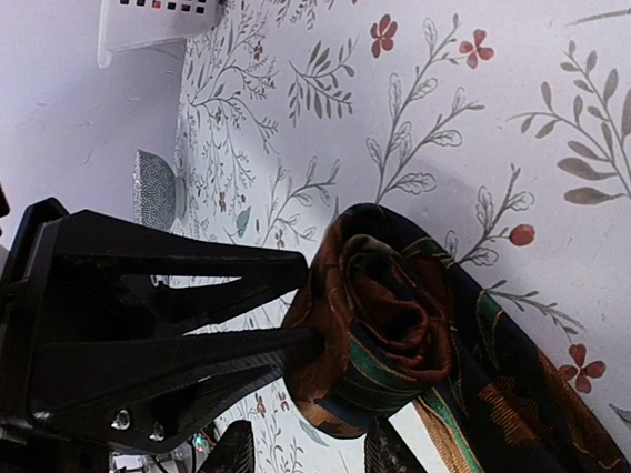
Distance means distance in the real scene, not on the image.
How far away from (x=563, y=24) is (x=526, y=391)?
9.5 centimetres

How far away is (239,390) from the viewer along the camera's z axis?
11.0 centimetres

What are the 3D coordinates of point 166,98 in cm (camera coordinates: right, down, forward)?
(-22.1, -20.6, 50.7)

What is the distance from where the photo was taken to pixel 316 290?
111mm

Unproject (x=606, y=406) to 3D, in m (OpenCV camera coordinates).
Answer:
(0.071, 0.041, 0.067)

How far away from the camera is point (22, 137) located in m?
0.42

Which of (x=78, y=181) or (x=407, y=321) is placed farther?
(x=78, y=181)

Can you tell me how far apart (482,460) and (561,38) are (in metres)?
0.11

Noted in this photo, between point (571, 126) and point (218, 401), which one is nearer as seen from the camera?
point (571, 126)

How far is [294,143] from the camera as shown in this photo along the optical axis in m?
0.19

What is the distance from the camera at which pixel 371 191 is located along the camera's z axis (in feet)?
0.47

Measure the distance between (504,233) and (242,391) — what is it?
0.299 feet

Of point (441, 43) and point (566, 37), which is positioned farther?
point (441, 43)

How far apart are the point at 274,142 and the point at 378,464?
18.0 cm

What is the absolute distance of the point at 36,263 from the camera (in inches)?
3.79

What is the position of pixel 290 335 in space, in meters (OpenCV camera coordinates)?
(-0.007, 0.026, 0.098)

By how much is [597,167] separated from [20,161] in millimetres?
623

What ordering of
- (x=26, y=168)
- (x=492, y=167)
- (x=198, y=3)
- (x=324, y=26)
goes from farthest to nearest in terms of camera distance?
(x=26, y=168) > (x=198, y=3) > (x=324, y=26) > (x=492, y=167)

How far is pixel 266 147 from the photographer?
22.4 centimetres

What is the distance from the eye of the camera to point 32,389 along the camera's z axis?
0.07 meters

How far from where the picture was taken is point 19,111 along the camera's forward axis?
1.324ft

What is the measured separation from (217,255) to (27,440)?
8.2 centimetres

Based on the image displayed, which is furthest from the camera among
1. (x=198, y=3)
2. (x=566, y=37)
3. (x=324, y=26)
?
(x=198, y=3)
